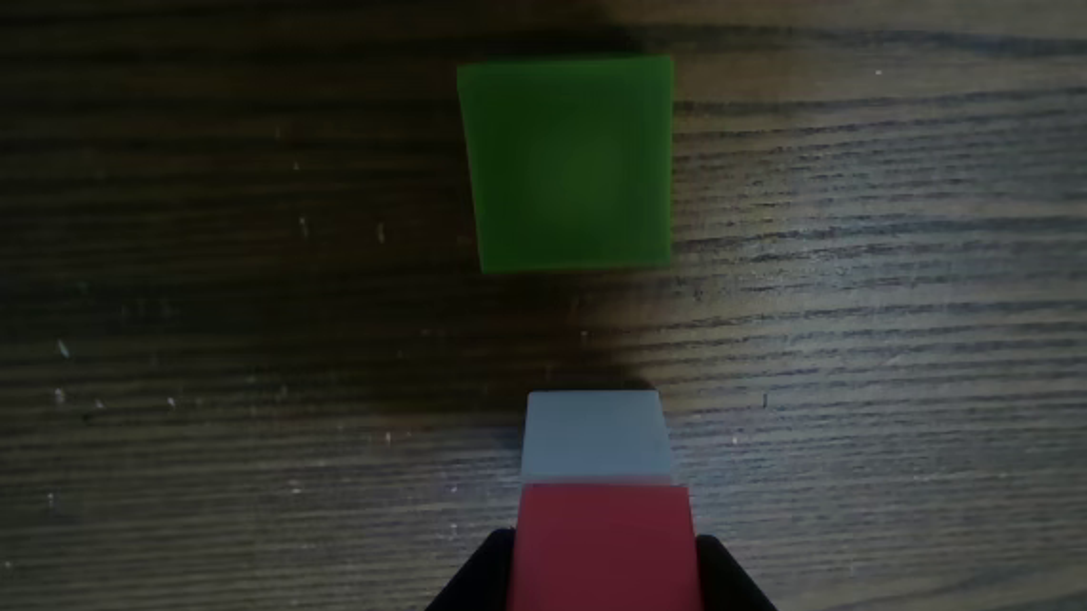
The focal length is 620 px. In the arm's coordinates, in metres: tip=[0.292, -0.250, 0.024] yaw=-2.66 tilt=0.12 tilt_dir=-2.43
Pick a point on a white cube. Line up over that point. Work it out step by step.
White cube: at (598, 434)
Where the gripper would land: (587, 442)
Offset right in the picture: about 0.002 m
Offset up in the picture: about 0.012 m
Picture right, in the arm's axes = (cos(yaw), sin(yaw)) = (cos(-2.66), sin(-2.66)) = (-0.886, -0.463)
Picture up, in the arm's axes = (-sin(yaw), cos(yaw)) = (0.463, -0.886)
Move = offset right * picture right + offset up * picture up = 0.002 * (-0.886, -0.463) + 0.012 * (0.463, -0.886) = (0.004, -0.012) m
Goal = tip + move = (0.292, -0.250) + (0.004, -0.012) = (0.296, -0.262) m
Distance to move = sqrt(0.004^2 + (-0.012)^2) = 0.013 m
Lined up before moving (within 0.02 m)? 0.013 < 0.02, so yes
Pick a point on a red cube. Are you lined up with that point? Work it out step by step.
Red cube: at (604, 549)
Where the gripper would land: (587, 442)
Offset right in the picture: about 0.001 m
Offset up in the picture: about 0.012 m, ignoring height (the point only appears below the landing spot because of the viewpoint)
Picture right, in the arm's axes = (cos(yaw), sin(yaw)) = (cos(-2.66), sin(-2.66)) = (-0.886, -0.463)
Picture up, in the arm's axes = (-sin(yaw), cos(yaw)) = (0.463, -0.886)
Move = offset right * picture right + offset up * picture up = 0.001 * (-0.886, -0.463) + 0.012 * (0.463, -0.886) = (0.005, -0.011) m
Goal = tip + move = (0.292, -0.250) + (0.005, -0.011) = (0.297, -0.261) m
Distance to move = sqrt(0.005^2 + (-0.011)^2) = 0.012 m
Lined up (within 0.02 m)? 0.012 < 0.02, so yes
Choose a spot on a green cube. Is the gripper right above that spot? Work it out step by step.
Green cube: at (570, 164)
Where the gripper would land: (587, 442)
Offset right in the picture: about -0.002 m
Offset up in the picture: about 0.062 m
Picture right, in the arm's axes = (cos(yaw), sin(yaw)) = (cos(-2.66), sin(-2.66)) = (-0.886, -0.463)
Picture up, in the arm's axes = (-sin(yaw), cos(yaw)) = (0.463, -0.886)
Move = offset right * picture right + offset up * picture up = -0.002 * (-0.886, -0.463) + 0.062 * (0.463, -0.886) = (0.030, -0.054) m
Goal = tip + move = (0.292, -0.250) + (0.030, -0.054) = (0.322, -0.304) m
Distance to move = sqrt(0.030^2 + (-0.054)^2) = 0.062 m
Lined up (within 0.02 m)? 0.062 >= 0.02, so no
